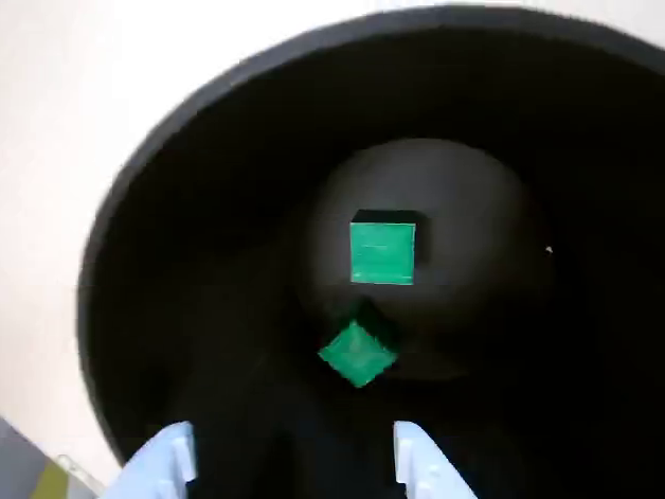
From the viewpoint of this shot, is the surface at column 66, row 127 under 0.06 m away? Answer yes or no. no
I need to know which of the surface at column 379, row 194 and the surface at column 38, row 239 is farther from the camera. the surface at column 38, row 239
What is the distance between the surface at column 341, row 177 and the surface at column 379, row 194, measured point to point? 0.016 m
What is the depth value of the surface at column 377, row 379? 0.159 m
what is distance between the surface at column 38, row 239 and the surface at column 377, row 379 0.167 m
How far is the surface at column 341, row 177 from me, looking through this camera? 0.137 m
